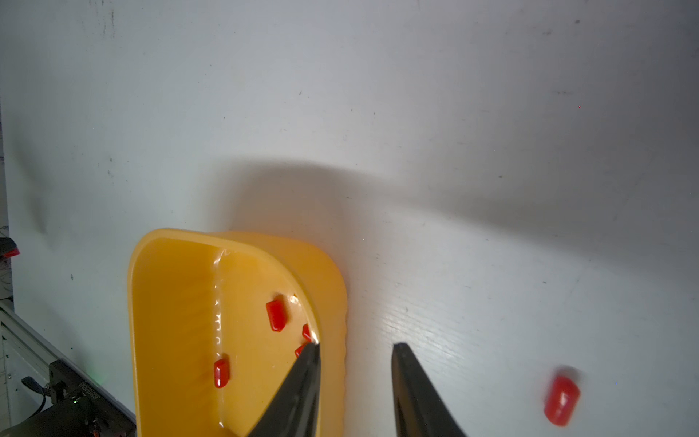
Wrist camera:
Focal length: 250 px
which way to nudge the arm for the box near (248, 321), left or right Left
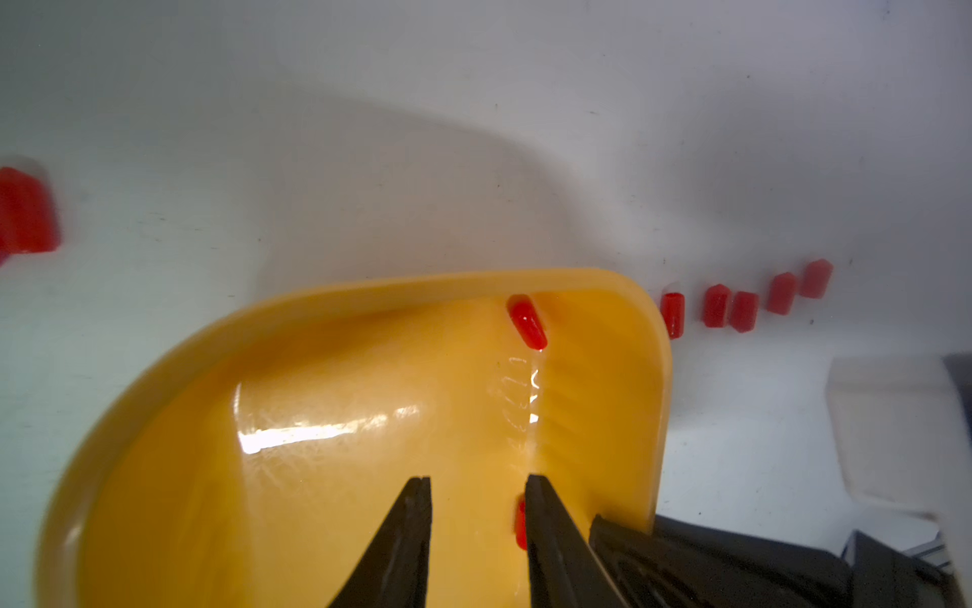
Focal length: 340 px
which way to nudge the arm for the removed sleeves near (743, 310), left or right Right
